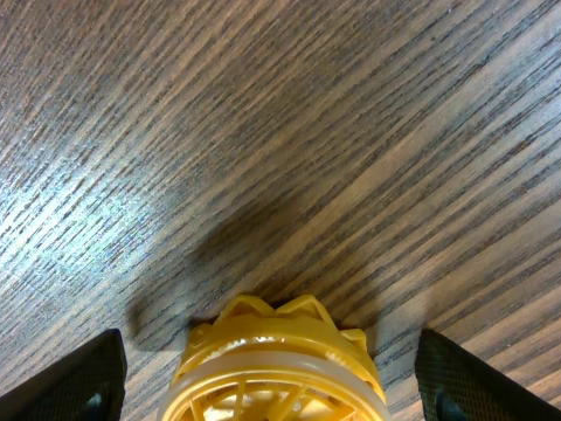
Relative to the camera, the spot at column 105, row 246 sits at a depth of 8.9 cm.
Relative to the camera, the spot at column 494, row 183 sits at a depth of 7.7 cm.
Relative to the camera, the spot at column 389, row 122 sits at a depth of 7.4 cm.
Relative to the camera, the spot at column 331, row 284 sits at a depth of 8.9 cm.
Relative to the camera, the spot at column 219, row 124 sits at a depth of 7.6 cm.
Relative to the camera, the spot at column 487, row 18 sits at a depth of 6.6 cm.
